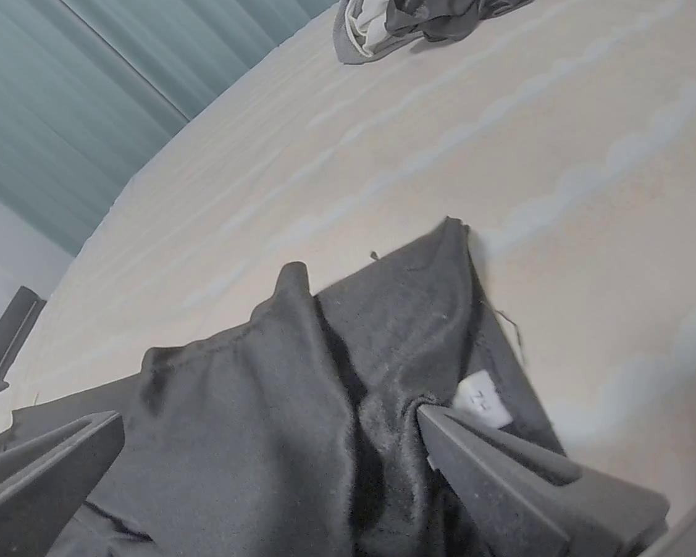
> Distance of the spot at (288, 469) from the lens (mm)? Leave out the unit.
104
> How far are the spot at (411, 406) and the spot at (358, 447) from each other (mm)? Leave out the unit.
22
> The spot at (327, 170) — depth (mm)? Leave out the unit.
241
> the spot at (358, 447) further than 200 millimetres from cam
No.
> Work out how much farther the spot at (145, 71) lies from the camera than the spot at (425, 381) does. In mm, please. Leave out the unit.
1049
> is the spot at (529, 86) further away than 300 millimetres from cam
No.
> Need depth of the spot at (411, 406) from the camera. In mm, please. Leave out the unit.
100
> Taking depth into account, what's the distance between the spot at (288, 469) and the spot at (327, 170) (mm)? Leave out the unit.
205
